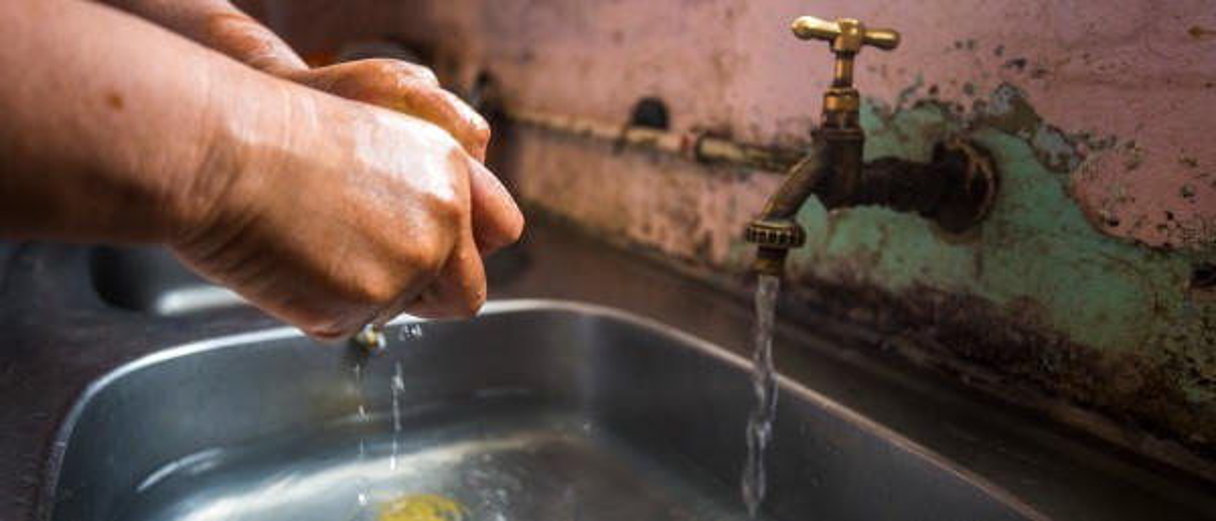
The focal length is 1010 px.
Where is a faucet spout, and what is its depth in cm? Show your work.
Pixel: (785, 211)
Edge pixels: (758, 272), (819, 142)
Size in pixels = sqrt((819 - 758)**2 + (272 - 142)**2) = 144 px
Physical size ~ 7.0 cm
Distance = focal length * physical size / size in pixels = 1010 * 7.0 / 144 = 49.1 cm
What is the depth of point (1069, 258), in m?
0.50
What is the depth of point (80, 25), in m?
0.29
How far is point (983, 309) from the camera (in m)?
0.54
